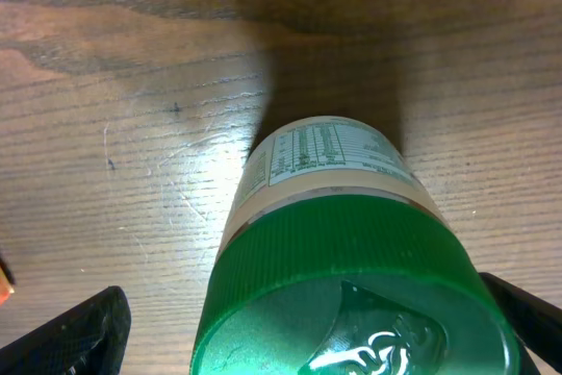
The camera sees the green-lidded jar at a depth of 7 centimeters.
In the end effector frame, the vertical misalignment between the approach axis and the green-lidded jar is 4 centimeters up.
